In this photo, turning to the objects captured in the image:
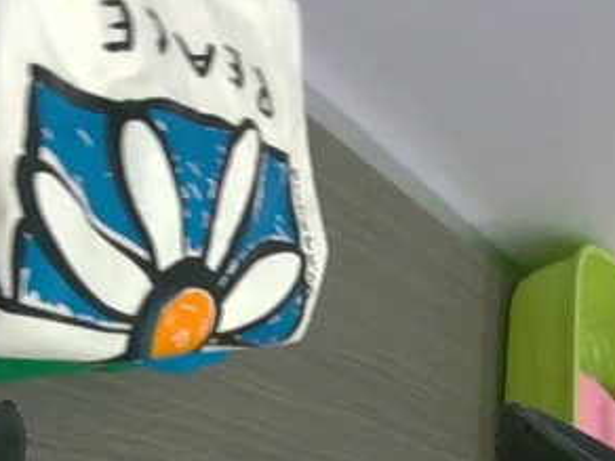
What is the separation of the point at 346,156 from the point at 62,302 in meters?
0.380

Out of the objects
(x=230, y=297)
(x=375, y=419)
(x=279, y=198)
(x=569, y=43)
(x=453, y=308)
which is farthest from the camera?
(x=453, y=308)

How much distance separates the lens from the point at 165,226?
35.0 cm

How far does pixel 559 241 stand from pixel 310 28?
38.5 cm

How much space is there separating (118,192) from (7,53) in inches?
2.64

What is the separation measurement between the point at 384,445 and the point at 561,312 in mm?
237

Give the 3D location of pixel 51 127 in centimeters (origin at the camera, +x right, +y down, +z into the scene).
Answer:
(-9.5, -3.8, 30.7)

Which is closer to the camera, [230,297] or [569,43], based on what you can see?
[230,297]

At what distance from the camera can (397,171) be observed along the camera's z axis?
705 millimetres

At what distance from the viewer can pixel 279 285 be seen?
1.422 ft

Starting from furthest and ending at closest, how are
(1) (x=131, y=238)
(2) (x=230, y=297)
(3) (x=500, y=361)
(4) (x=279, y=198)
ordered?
(3) (x=500, y=361) → (4) (x=279, y=198) → (2) (x=230, y=297) → (1) (x=131, y=238)

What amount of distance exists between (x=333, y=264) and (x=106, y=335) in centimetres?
30.1

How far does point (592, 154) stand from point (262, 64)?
344 mm

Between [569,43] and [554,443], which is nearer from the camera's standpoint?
[554,443]

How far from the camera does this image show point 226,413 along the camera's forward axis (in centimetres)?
49.0

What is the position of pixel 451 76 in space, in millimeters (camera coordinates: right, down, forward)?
(102, -108, 609)

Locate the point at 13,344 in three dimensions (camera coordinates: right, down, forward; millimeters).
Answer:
(-106, 41, 293)

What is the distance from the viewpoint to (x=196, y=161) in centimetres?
37.3

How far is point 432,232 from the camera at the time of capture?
73.7cm

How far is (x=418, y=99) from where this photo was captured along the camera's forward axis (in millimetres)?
638

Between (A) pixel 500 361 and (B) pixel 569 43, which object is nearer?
(B) pixel 569 43

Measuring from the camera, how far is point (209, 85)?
15.74 inches

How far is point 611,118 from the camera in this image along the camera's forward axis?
639 mm
